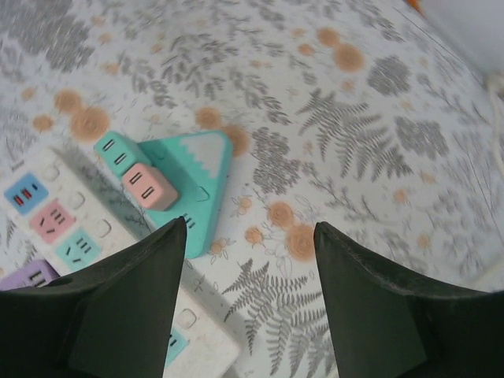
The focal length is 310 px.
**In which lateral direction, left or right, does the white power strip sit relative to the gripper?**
Left, I think.

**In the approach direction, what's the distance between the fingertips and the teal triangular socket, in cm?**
15.0 centimetres.

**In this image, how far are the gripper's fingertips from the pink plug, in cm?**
Around 15.9 centimetres, I'd say.

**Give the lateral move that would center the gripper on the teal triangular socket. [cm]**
From here, 5.8 centimetres to the left.

